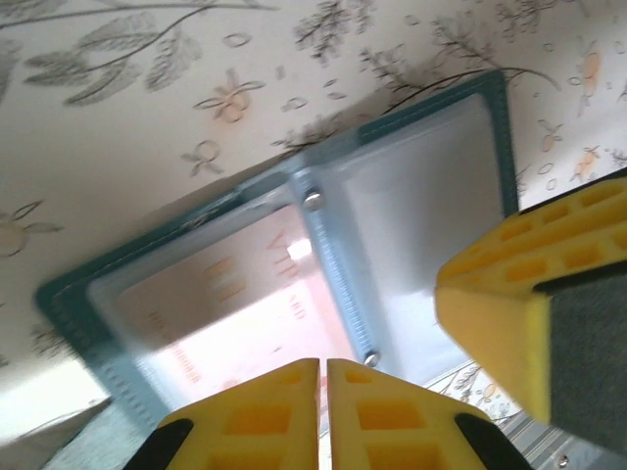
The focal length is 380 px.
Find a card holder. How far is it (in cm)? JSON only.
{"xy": [314, 259], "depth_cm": 12.4}
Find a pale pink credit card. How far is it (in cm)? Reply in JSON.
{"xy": [242, 308], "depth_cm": 11.5}
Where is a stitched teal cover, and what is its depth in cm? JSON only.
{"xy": [62, 299], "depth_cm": 9.6}
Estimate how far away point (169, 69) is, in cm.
9.6
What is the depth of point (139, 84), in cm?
9.3
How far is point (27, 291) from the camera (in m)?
0.093
